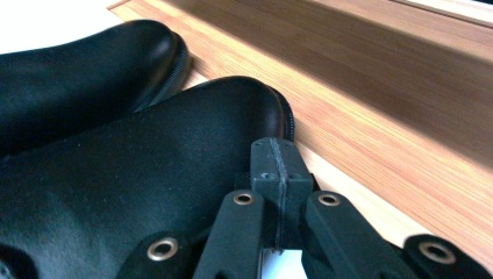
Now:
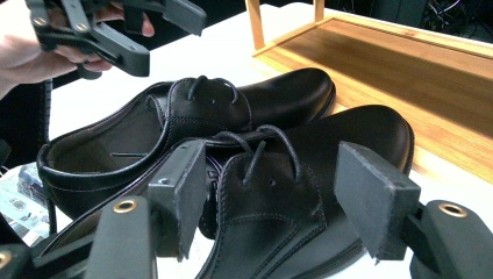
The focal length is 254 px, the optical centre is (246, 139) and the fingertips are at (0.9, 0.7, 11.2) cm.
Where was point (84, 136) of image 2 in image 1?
out of view
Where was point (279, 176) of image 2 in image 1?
out of view
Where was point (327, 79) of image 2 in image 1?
[169, 37]
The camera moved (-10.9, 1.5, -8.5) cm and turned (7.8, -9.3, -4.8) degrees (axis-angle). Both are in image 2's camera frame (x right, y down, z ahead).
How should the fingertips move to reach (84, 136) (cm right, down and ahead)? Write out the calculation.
In image 1: out of view, so can't triangulate
Estimated depth ≈ 19.5 cm
Right of the camera ≈ -12.6 cm
Down from the camera ≈ -0.2 cm
From the fingertips = (right, down, depth) - fingertips = (-12.6, -0.2, 19.5) - (0.9, 0.7, 11.2) = (-13.5, -0.9, 8.3) cm
Is that point where the fingertips would close? no
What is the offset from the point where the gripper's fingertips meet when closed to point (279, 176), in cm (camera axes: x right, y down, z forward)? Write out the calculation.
In image 1: out of view, so can't triangulate
Estimated depth ≈ 14.4 cm
Right of the camera = (x - centre x) × depth / focal length = (279 - 246) × 14.4 / 254 = 1.9 cm
Down from the camera = (y - centre y) × depth / focal length = (176 - 139) × 14.4 / 254 = 2.1 cm
From the fingertips = (right, down, depth) - fingertips = (1.9, 2.1, 14.4) - (0.9, 0.7, 11.2) = (1.0, 1.4, 3.2) cm
Is that point where the fingertips would close? no
